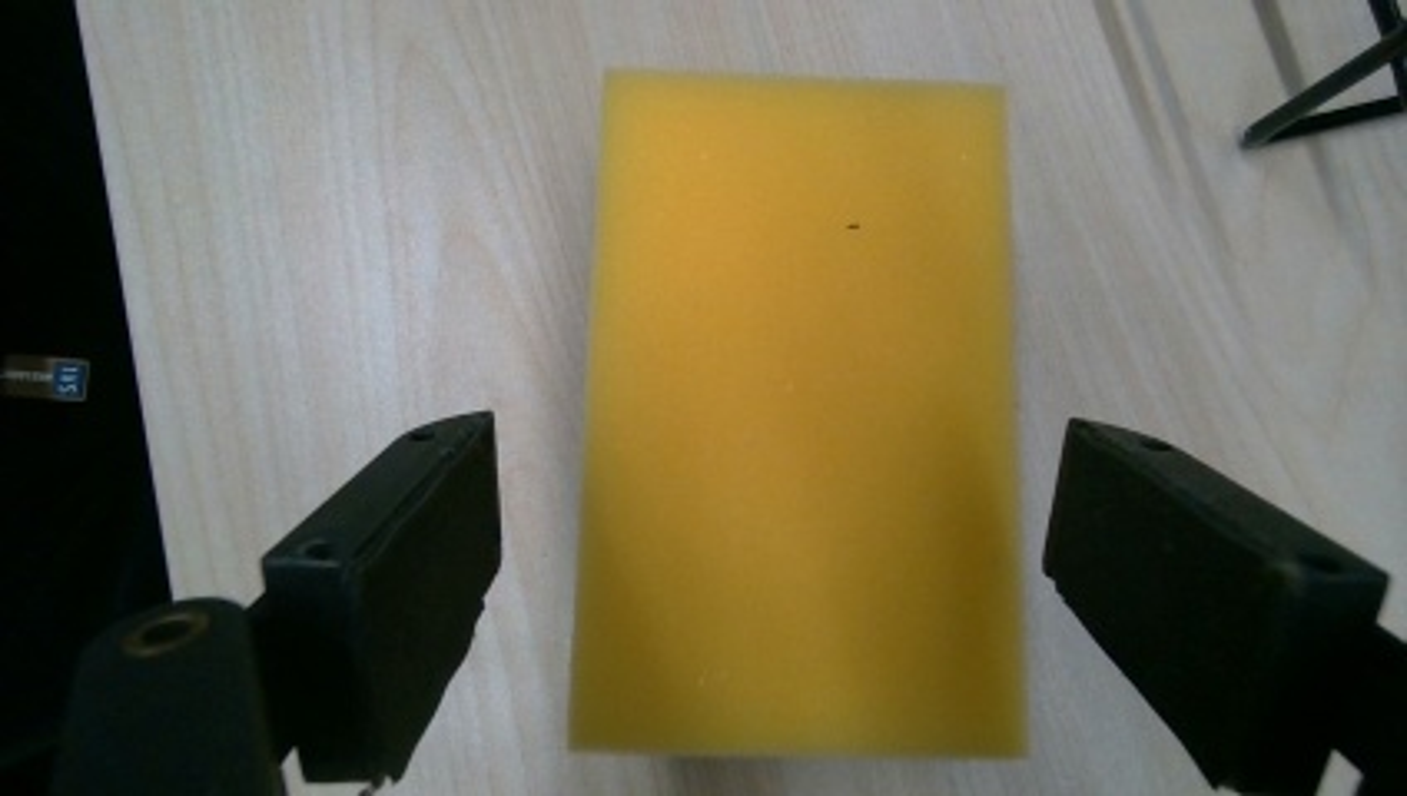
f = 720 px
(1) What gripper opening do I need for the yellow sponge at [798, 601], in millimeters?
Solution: 68 millimeters.
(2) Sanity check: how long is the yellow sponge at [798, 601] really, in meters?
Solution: 0.107 meters.
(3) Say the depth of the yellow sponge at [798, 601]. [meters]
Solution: 0.110 meters.
